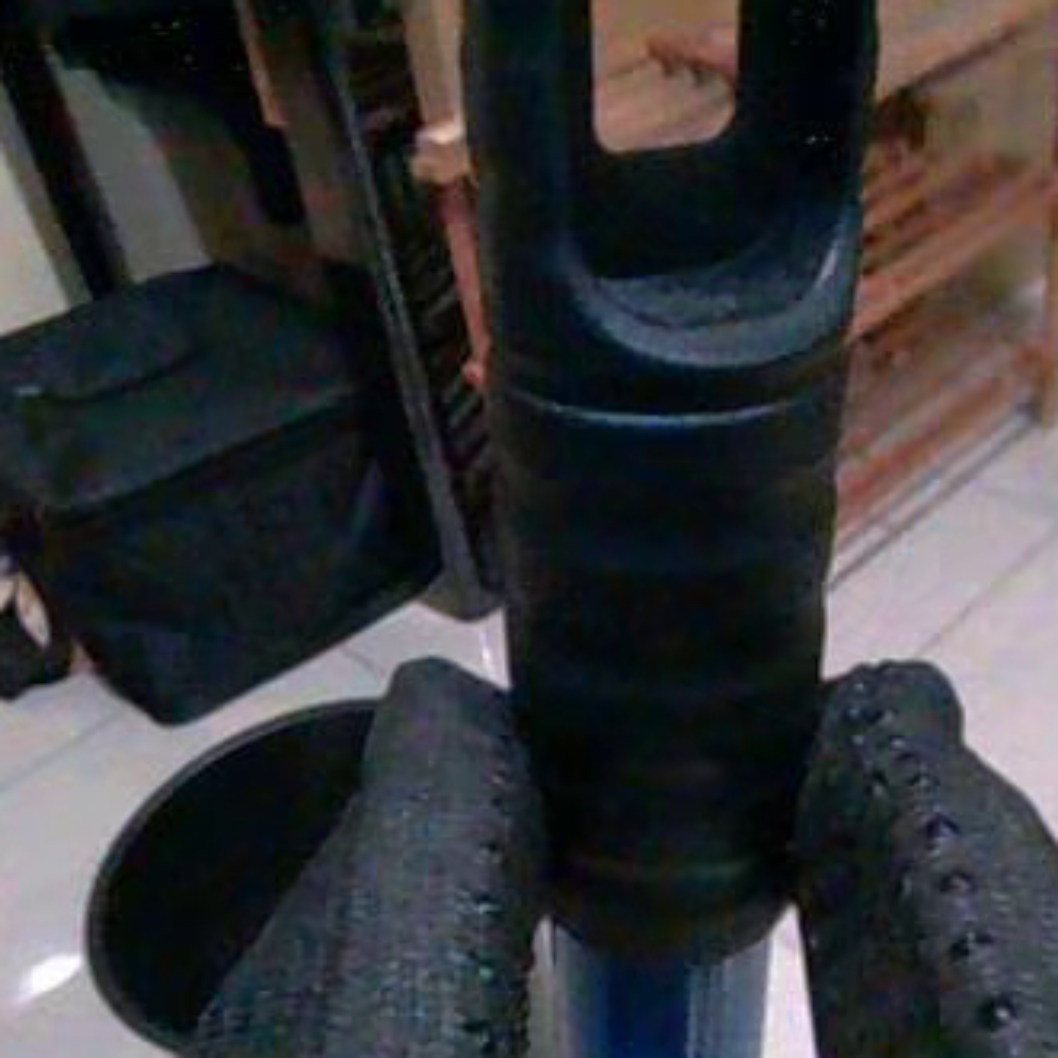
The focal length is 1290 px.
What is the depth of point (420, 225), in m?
1.030
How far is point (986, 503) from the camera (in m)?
1.217
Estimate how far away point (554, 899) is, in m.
0.098
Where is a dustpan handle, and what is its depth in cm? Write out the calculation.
Location: (663, 503)
Opposite edges: (492, 401), (841, 414)
Span in pixels = sqrt((841 - 492)^2 + (414 - 401)^2) = 349 px
Actual span ≈ 2.1 cm
Distance = focal length * actual span / span in pixels = 1290 * 2.1 / 349 = 7.8 cm
